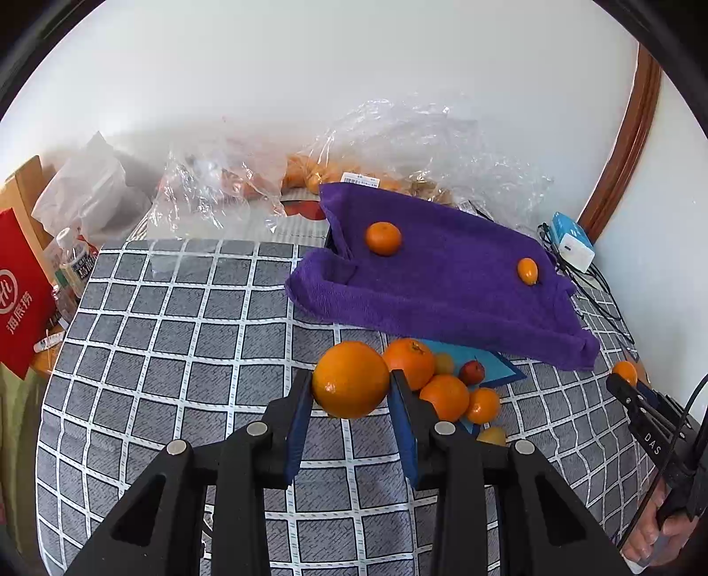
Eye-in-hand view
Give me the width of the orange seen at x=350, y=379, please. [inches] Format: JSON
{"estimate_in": 1.3}
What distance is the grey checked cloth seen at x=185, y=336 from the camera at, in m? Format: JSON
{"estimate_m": 0.205}
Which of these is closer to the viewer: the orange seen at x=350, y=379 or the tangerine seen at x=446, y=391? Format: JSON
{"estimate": "orange"}
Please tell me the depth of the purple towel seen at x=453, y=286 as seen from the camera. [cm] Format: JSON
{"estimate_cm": 29.6}
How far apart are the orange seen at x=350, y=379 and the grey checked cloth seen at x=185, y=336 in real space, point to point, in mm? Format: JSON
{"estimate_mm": 176}
